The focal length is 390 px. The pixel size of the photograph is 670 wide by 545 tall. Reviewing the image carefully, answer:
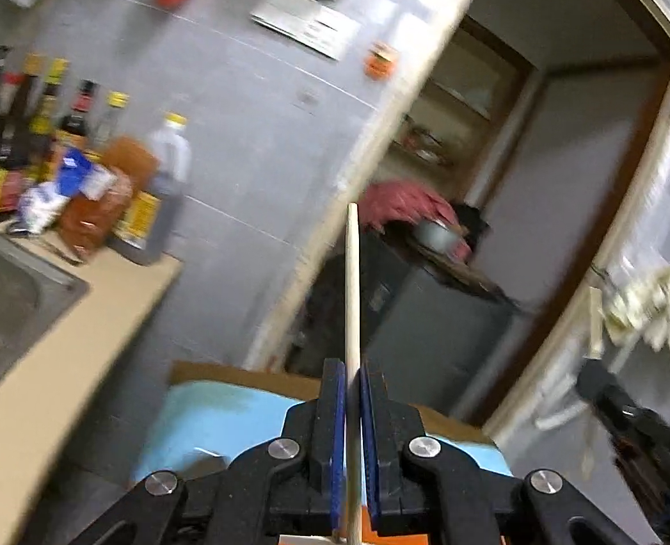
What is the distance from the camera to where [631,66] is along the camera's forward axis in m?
1.14

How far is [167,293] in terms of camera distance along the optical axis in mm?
744

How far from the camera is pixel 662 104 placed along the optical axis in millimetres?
789

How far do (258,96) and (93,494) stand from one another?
107.1 cm

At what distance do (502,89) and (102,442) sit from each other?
2.41 metres

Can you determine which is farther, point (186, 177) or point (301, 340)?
point (301, 340)

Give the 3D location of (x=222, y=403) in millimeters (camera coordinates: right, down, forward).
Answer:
(-130, 150, 422)

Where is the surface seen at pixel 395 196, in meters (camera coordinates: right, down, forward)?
(0.281, -0.355, 1.819)

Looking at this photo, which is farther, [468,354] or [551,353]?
[468,354]

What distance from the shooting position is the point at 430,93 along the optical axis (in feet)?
6.50

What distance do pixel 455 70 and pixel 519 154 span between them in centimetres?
60.6

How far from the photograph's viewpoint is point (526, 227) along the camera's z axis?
1551 mm

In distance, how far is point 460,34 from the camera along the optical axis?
1800 millimetres

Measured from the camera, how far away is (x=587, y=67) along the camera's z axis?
1439mm

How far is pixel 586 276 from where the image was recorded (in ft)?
3.06

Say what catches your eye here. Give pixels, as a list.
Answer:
- chopstick (352, 287)

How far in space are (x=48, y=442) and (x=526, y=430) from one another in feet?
3.76

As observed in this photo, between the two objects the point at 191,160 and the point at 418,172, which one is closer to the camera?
the point at 191,160
